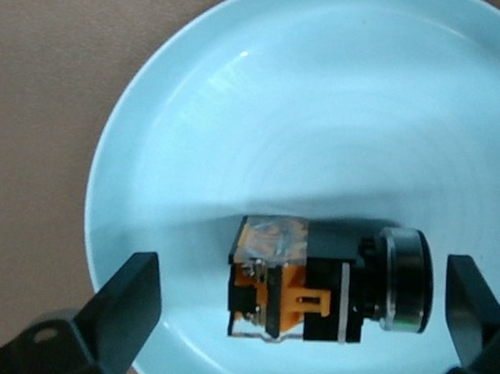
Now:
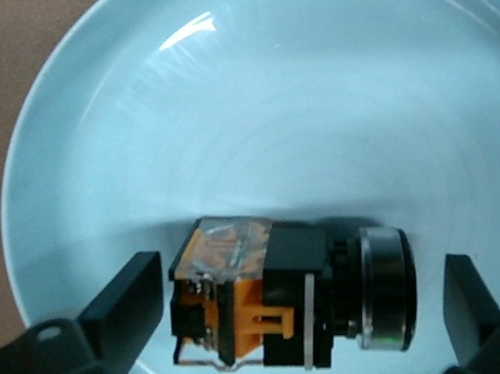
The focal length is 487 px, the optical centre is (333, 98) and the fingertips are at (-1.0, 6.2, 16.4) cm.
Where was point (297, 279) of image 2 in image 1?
[336, 267]
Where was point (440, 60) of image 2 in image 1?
[453, 85]
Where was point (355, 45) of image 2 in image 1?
[383, 71]
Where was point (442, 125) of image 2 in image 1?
[455, 141]
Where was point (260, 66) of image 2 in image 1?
[303, 87]
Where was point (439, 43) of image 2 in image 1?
[453, 70]
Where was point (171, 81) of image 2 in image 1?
[228, 97]
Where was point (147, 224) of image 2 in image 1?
[200, 218]
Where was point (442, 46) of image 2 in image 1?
[456, 73]
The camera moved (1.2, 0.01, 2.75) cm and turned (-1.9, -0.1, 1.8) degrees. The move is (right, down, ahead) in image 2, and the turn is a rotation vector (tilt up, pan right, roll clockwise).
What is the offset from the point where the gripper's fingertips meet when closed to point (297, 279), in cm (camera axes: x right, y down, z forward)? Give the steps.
Same point in image 1: (336, 267)
Lens distortion: small
With the camera's turn undone = (336, 267) rotated by (1.9, 0.1, -1.8) degrees = (342, 249)
Parallax in x = 342 - 297 = 45 px
Pixels from centre = 342 - 333 = 9 px
Depth = (focal length * move right - pixels from centre * move ahead) / parallax = (487 * 1.2 - 9 * 2.75) / 45 = (584.4 - 24.75) / 45 = 559.65 / 45 = 12.4 cm
Right of the camera = (x - centre x) * depth / focal length = (297 - 333) * 12.4 / 487 = -0.9 cm
Down from the camera = (y - centre y) * depth / focal length = (279 - 98) * 12.4 / 487 = 4.6 cm
Offset = (right, down, depth) - fingertips = (-0.9, 4.6, 12.4) - (-1.0, 6.2, 16.4) = (0.1, -1.6, -4.0) cm
Between the fingers? no
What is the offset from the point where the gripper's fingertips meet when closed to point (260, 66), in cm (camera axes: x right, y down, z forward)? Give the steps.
Same point in image 1: (303, 87)
Lens distortion: small
With the camera's turn undone = (303, 87) rotated by (1.9, 0.1, -1.8) degrees = (303, 72)
Parallax in x = 303 - 260 = 43 px
Pixels from centre = 303 - 333 = -30 px
Depth = (focal length * move right - pixels from centre * move ahead) / parallax = (487 * 1.2 - (-30) * 2.75) / 43 = (584.4 - (-82.5)) / 43 = 666.9 / 43 = 15.5 cm
Right of the camera = (x - centre x) * depth / focal length = (260 - 333) * 15.5 / 487 = -2.3 cm
Down from the camera = (y - centre y) * depth / focal length = (66 - 98) * 15.5 / 487 = -1.0 cm
Offset = (right, down, depth) - fingertips = (-2.3, -1.0, 15.5) - (-1.0, 6.2, 16.4) = (-1.3, -7.2, -0.9) cm
Between the fingers? no
